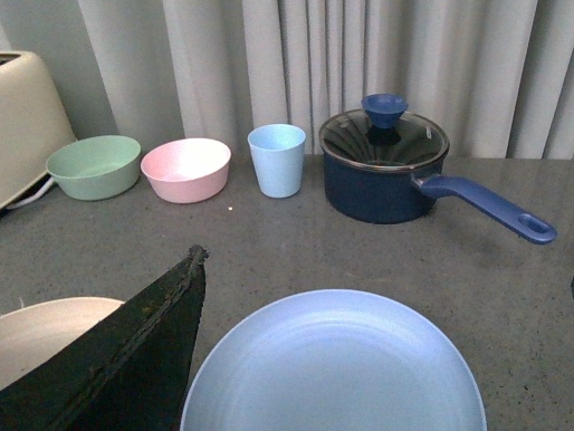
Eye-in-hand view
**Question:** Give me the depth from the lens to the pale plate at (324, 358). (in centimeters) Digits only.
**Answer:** 39.3

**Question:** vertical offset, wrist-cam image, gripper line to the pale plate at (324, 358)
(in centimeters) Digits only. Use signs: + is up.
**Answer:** -27.3

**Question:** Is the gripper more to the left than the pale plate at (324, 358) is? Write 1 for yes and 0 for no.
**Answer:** 0

